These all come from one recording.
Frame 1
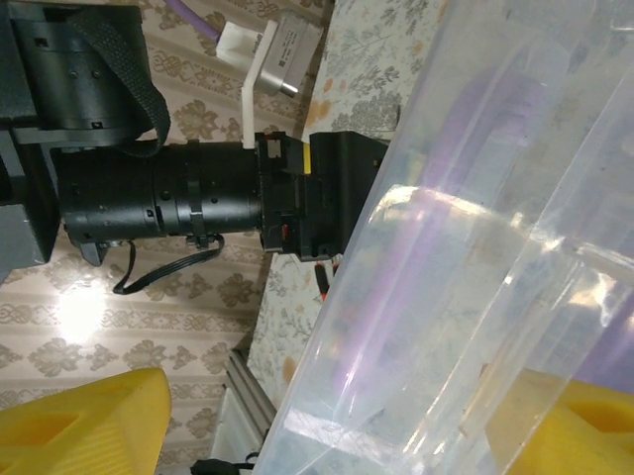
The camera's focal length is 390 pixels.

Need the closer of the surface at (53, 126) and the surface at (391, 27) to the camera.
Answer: surface at (53, 126)
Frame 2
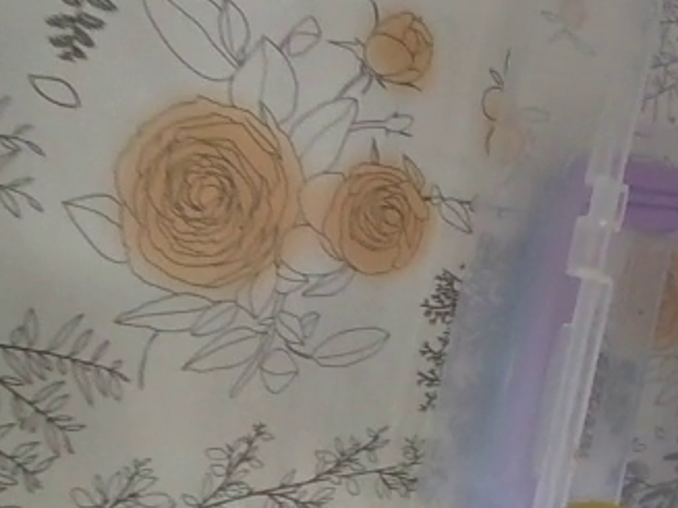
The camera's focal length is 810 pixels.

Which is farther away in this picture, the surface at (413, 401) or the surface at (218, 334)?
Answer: surface at (413, 401)
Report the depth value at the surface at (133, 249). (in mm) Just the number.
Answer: 163
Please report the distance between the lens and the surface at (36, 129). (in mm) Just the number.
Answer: 152
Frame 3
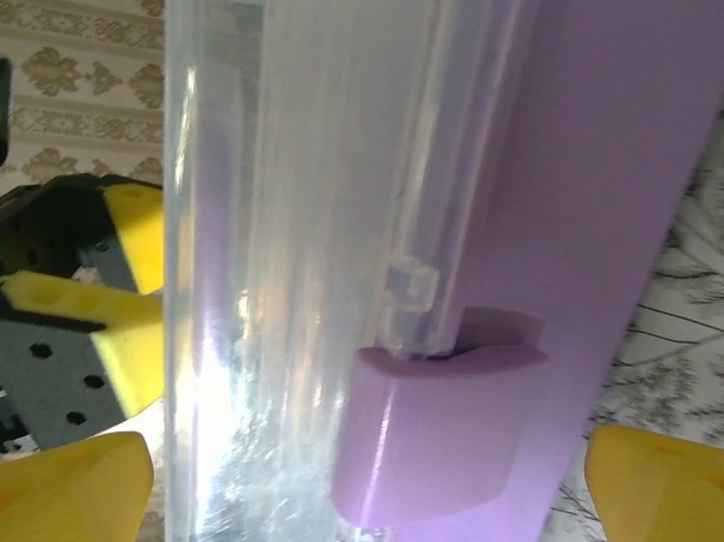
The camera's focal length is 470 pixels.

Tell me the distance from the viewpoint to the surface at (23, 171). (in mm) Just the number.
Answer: 656
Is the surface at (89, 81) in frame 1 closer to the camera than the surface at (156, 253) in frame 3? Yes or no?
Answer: Yes
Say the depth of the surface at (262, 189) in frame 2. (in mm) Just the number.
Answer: 175
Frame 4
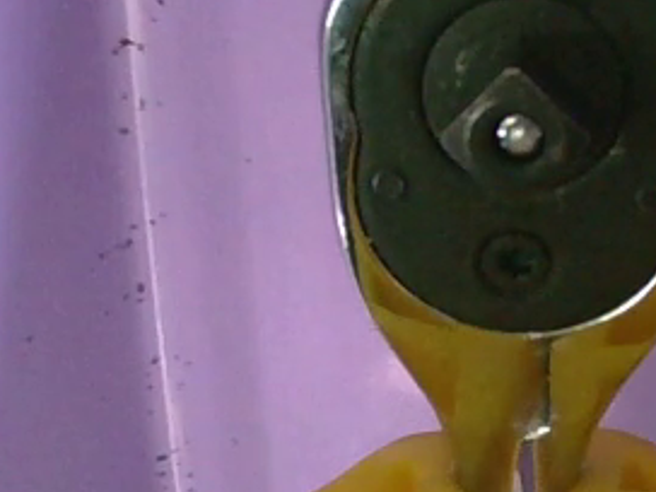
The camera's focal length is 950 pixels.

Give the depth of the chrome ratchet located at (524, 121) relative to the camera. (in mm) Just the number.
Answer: 65
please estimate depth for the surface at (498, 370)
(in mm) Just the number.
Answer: 75
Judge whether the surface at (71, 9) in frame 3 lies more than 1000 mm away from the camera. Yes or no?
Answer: No
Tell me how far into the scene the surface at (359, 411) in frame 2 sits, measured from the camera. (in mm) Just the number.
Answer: 192
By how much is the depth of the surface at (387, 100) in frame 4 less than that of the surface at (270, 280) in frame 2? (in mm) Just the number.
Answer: 110
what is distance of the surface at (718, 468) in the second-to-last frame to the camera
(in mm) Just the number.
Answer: 71
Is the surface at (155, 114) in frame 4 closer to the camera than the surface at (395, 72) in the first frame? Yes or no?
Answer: Yes
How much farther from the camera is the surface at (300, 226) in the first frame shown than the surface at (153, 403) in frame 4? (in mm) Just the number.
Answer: 28
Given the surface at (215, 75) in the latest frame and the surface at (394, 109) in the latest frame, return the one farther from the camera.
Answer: surface at (215, 75) in the latest frame
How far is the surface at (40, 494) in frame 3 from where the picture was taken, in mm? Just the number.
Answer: 67
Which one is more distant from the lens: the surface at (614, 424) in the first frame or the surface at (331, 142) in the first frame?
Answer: surface at (331, 142) in the first frame
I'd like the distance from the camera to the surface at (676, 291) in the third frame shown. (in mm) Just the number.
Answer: 136
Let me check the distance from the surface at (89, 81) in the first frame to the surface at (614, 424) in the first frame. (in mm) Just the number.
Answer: 216
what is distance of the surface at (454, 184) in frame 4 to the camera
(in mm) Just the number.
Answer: 69
